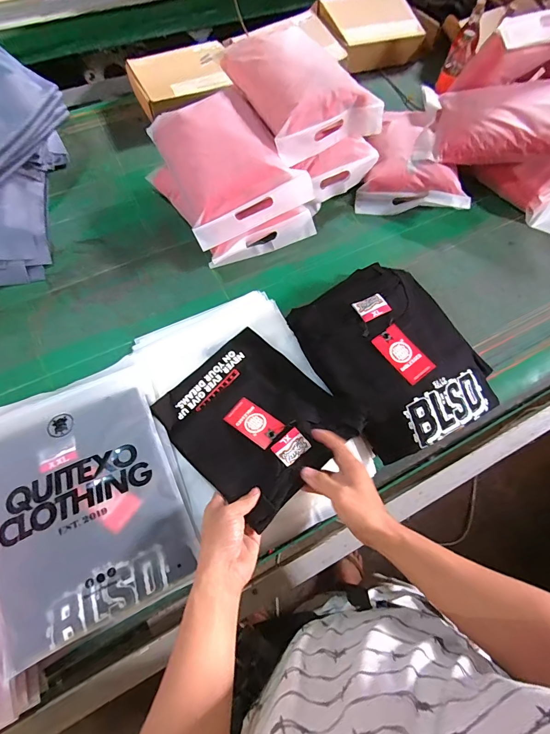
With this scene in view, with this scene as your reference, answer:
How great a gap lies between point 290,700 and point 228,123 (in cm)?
87.1

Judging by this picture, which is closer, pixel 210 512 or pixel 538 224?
pixel 210 512

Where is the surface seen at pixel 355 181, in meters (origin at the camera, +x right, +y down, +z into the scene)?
(0.184, -0.422, 0.835)

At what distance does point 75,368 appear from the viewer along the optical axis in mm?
654

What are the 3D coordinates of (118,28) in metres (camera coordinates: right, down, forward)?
(-0.666, -1.434, 1.556)

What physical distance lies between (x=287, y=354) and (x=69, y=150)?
84.5 cm

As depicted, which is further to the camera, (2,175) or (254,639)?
(2,175)

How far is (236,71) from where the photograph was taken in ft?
2.560

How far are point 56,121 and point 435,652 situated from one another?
1168mm

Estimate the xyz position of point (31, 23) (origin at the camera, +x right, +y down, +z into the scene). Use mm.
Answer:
(-957, -1345, 1437)

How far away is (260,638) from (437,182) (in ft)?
3.015

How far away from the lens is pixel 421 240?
2.690 ft

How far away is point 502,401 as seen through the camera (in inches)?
26.71

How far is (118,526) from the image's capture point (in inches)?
18.67

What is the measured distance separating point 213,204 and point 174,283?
16.8 centimetres

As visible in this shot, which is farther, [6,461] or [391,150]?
[391,150]

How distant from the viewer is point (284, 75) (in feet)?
2.281

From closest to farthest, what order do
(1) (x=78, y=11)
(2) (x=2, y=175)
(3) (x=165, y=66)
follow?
(2) (x=2, y=175) < (3) (x=165, y=66) < (1) (x=78, y=11)

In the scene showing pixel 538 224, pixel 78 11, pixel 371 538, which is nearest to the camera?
pixel 371 538

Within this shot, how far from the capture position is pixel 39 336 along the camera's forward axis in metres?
0.679

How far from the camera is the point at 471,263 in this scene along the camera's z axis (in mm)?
786

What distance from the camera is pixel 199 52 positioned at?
1.040m

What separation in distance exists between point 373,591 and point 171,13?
7.291ft
